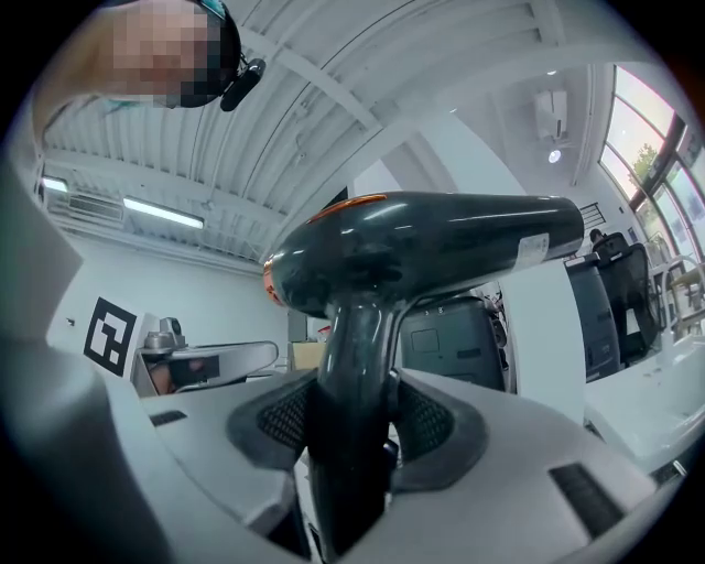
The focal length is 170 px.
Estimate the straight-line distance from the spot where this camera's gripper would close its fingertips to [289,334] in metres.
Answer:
2.095

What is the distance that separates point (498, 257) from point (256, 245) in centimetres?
316.0

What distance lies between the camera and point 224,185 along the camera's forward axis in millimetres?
1522

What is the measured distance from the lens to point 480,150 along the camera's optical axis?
491 millimetres

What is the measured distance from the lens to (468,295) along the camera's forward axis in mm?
738

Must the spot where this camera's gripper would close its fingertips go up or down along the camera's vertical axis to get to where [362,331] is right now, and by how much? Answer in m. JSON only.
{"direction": "up", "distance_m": 0.027}

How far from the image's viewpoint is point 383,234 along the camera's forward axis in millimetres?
91

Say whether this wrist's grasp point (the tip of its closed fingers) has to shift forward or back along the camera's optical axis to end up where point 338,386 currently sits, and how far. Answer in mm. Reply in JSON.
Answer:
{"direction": "back", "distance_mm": 28}

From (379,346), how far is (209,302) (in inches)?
138.55

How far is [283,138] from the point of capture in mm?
1209

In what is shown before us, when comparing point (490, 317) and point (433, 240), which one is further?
point (490, 317)

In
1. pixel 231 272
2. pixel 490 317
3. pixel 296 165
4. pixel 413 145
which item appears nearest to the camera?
pixel 490 317

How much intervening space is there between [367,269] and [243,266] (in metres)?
3.456

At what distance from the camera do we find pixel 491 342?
0.665 metres

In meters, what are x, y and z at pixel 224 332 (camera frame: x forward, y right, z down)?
(2.478, -2.327, 0.864)

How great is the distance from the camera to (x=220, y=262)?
2.548 m

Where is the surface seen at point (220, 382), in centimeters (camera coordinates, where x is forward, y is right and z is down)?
(11.0, -11.7, 8.7)

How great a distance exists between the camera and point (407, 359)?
908 mm

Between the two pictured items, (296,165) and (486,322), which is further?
(296,165)

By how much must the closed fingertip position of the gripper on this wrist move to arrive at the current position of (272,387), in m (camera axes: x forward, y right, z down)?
(-0.039, -0.032, -0.004)

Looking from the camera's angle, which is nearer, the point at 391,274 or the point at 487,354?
the point at 391,274

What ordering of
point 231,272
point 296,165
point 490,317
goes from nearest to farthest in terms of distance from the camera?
1. point 490,317
2. point 296,165
3. point 231,272

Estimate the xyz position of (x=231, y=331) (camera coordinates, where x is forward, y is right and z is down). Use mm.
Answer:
(2580, -2229, 860)

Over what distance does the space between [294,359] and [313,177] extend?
1.824 metres

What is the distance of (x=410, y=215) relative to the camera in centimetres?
9.1

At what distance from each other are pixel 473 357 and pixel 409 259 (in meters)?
0.880

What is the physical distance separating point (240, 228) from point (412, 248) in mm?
2937
